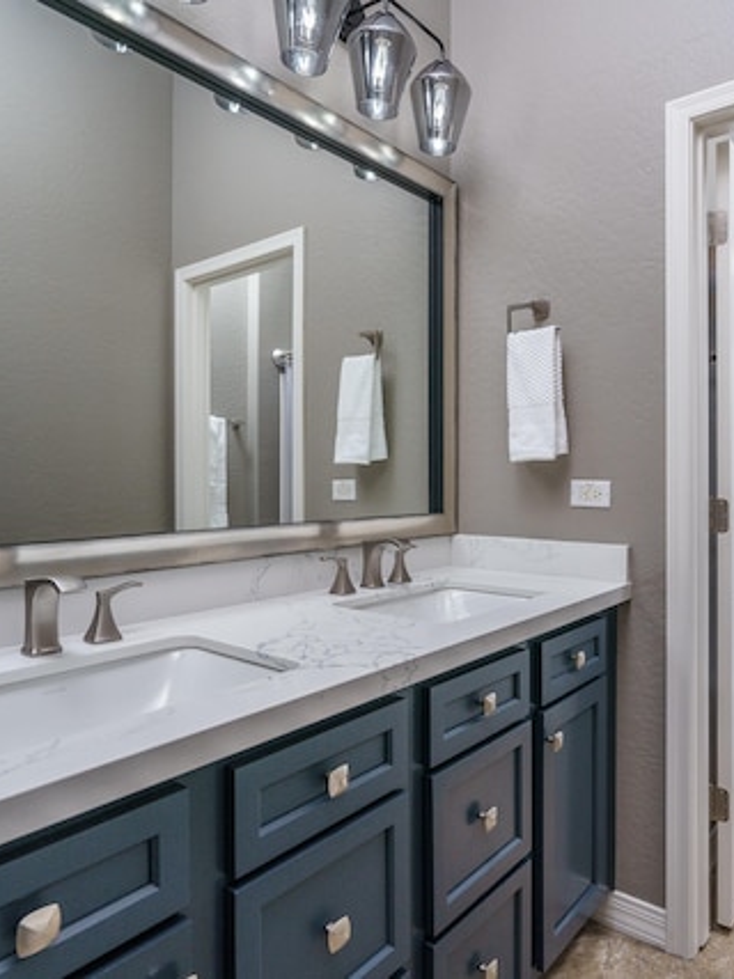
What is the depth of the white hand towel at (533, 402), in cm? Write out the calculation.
Edge pixels: (530, 328), (539, 461)
Actual span ≈ 36.5 cm
Apparent span = √((539 − 530)² + (461 − 328)²) = 133 px
Focal length ≈ 700 px
Distance from the camera = focal length × actual span ÷ apparent span = 700 × 36.5 ÷ 133 = 192.1 cm
